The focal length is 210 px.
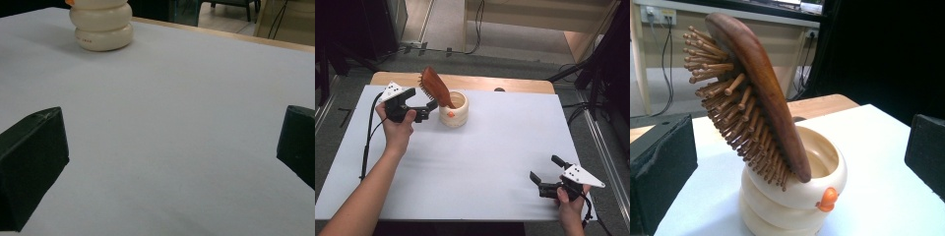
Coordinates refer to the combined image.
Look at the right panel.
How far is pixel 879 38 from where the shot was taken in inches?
49.33

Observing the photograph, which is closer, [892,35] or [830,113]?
[830,113]

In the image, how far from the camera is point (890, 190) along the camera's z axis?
1.116 ft

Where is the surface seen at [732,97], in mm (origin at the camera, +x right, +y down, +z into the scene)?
(-28, -10, 106)

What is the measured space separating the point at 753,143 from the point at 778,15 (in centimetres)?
120.0

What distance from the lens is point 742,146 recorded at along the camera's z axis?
0.127 metres

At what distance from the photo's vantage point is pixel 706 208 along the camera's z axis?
0.242 meters

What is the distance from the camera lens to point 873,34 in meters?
1.280

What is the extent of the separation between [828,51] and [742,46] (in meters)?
1.449

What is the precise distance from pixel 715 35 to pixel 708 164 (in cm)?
22.8

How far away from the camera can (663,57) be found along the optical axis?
1.268 metres

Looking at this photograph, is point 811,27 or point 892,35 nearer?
point 892,35

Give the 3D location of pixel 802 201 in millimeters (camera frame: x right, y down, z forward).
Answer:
(13, 70, 181)

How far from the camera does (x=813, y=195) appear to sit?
17.9 cm

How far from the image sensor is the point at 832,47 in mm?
1442

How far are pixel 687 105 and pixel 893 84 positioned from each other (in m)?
1.379

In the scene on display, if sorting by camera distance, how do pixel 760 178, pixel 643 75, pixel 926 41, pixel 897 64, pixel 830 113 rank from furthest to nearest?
pixel 643 75
pixel 897 64
pixel 926 41
pixel 830 113
pixel 760 178
